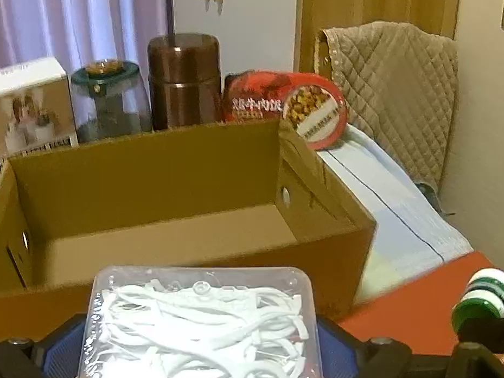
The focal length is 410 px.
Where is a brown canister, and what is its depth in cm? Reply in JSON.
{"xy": [183, 61], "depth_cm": 54.0}
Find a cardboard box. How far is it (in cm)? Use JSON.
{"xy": [216, 193], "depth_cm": 51.3}
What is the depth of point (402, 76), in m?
0.740
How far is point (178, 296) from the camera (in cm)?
14.2
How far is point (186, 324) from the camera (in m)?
0.135
